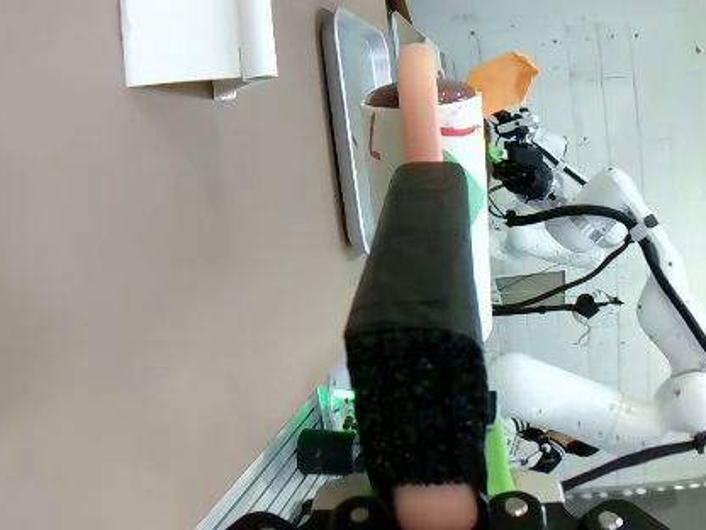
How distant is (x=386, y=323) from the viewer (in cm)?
8.8

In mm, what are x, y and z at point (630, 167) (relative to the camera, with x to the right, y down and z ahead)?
(1715, -597, 3522)

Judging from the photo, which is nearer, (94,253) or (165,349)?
(94,253)

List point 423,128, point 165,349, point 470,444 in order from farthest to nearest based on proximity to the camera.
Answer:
1. point 165,349
2. point 423,128
3. point 470,444

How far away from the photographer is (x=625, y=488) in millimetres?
3955

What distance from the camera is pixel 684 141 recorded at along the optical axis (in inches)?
132.78

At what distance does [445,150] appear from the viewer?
0.17 meters

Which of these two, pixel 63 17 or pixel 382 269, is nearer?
pixel 382 269

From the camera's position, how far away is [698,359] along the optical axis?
3.038 feet

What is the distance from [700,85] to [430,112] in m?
3.89

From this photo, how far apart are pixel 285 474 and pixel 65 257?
67.5 centimetres

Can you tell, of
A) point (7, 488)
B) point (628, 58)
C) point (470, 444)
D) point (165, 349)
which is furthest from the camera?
point (628, 58)

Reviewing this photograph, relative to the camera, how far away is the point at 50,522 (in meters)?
0.31

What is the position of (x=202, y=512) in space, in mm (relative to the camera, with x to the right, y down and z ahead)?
(-123, 199, 463)

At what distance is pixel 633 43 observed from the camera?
3.34 m

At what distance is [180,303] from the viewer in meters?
0.47

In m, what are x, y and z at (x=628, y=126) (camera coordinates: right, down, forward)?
(1.693, -0.845, 3.469)

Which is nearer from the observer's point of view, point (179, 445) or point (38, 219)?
point (38, 219)

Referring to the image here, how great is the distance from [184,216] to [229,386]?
15.5cm

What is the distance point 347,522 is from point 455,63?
386.7 cm

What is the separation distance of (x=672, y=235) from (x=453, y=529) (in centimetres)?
396.6

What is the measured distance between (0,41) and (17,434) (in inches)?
8.48

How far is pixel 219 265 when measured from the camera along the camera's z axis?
52.4cm
